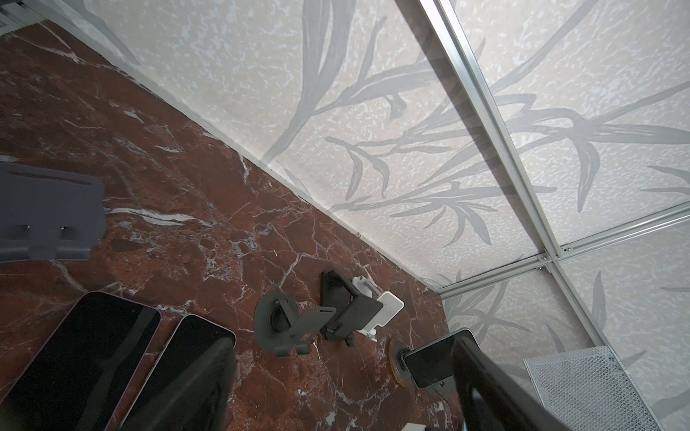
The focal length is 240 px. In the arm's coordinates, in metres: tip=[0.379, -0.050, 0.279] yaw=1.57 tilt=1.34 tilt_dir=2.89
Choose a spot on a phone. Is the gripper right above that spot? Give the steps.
Phone: pixel (65, 394)
Spot straight below the gripper: (135, 421)
Gap right in the picture ≈ -0.059 m
Gap up in the picture ≈ 0.012 m
Picture right, in the arm's axes = (cos(yaw), sin(yaw)) = (cos(1.57), sin(1.57)) = (0.001, 1.000)
Picture up, in the arm's axes = (-sin(yaw), cos(yaw)) = (-1.000, 0.001)
Move = gap right · picture right + gap up · picture up = -0.059 · (0.001, 1.000) + 0.012 · (-1.000, 0.001) = (-0.012, -0.059) m
Target = tip + move = (0.379, -0.050) + (-0.012, -0.059) = (0.367, -0.109) m
Distance to move = √((-0.012)² + (-0.059)²) = 0.060 m
Lined up (within 0.02 m)? 0.060 ≥ 0.02, so no
